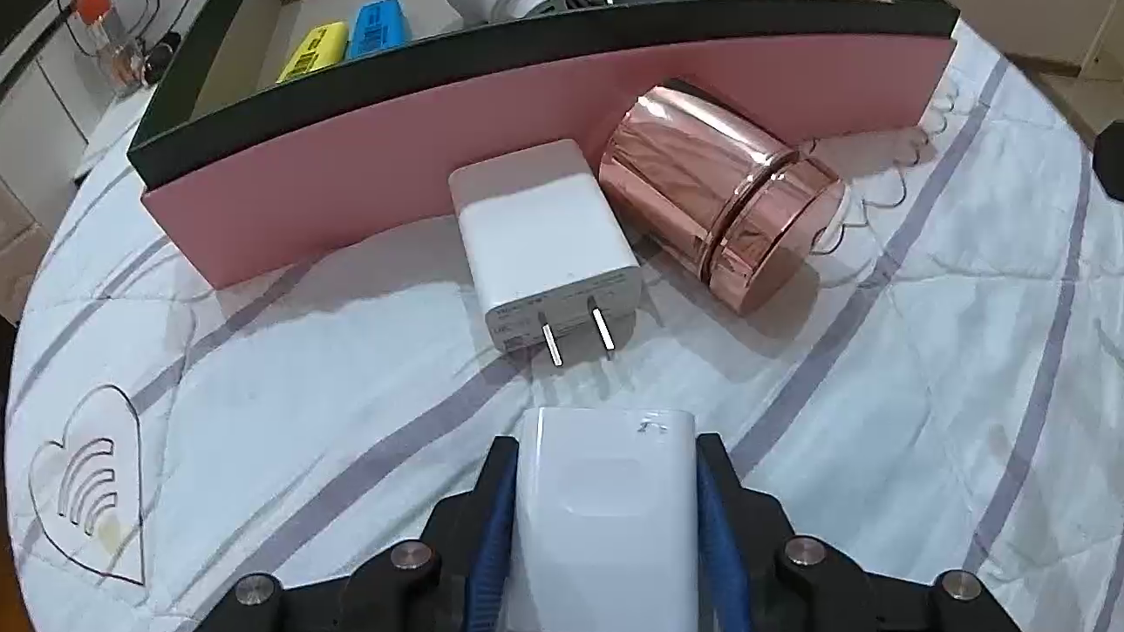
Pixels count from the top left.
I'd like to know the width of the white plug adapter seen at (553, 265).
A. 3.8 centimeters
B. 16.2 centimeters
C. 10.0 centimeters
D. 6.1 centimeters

A

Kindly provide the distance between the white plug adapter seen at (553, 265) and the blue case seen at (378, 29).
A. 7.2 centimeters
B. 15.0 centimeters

B

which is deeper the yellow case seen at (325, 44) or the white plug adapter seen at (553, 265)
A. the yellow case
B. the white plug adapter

A

